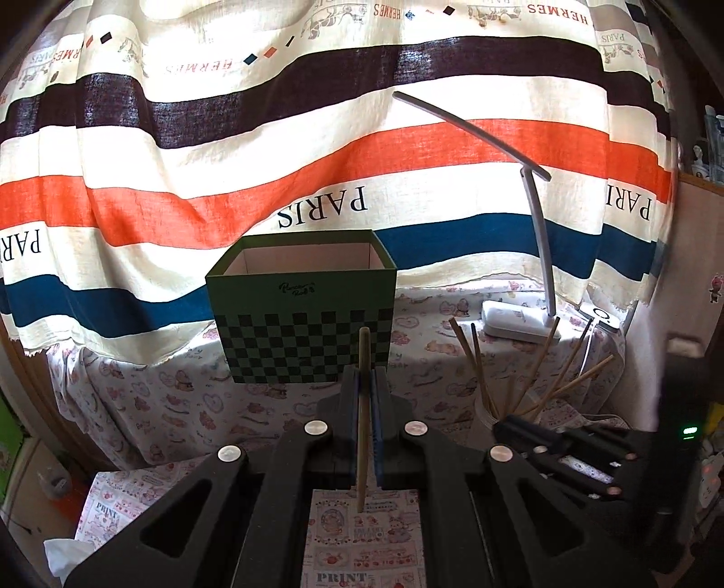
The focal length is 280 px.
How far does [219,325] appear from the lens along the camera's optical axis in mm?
241

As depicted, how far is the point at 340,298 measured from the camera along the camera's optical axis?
244 millimetres

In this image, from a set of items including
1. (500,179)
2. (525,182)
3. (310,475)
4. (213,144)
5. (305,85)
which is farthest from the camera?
(500,179)

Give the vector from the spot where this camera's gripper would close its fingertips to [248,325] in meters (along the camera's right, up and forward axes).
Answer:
(-0.104, 0.013, 0.114)

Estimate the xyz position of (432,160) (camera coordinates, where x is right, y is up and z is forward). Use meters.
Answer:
(0.097, 0.188, 0.328)

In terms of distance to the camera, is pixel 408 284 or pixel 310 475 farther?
pixel 408 284

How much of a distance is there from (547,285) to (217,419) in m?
0.50

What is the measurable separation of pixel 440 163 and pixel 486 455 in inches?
13.94

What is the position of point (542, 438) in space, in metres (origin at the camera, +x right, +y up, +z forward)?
(0.130, -0.098, 0.150)

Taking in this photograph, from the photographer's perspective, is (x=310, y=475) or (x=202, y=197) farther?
(x=202, y=197)

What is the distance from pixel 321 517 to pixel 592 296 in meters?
0.65

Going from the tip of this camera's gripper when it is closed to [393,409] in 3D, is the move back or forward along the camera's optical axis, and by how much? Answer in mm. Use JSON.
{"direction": "back", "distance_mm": 40}

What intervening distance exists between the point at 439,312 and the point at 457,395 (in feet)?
0.43

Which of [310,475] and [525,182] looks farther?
[525,182]

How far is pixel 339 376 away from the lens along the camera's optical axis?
0.29 m

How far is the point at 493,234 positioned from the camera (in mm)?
375

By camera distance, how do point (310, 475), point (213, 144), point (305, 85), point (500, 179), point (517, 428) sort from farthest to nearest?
point (500, 179)
point (213, 144)
point (305, 85)
point (517, 428)
point (310, 475)

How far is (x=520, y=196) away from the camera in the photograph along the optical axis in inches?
12.85

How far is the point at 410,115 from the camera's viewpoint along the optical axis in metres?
0.31

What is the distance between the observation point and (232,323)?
0.24 metres

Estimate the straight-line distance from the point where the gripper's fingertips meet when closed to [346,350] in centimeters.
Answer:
14.4

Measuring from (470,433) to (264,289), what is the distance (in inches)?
13.45

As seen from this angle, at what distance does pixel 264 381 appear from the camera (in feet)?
0.93

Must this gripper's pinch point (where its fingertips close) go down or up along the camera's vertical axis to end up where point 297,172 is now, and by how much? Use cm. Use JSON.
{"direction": "up", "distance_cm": 17.4}

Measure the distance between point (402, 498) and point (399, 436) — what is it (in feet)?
0.98

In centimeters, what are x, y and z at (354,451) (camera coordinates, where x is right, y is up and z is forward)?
(-0.2, -4.4, 7.3)

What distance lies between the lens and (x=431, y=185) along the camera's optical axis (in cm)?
34.4
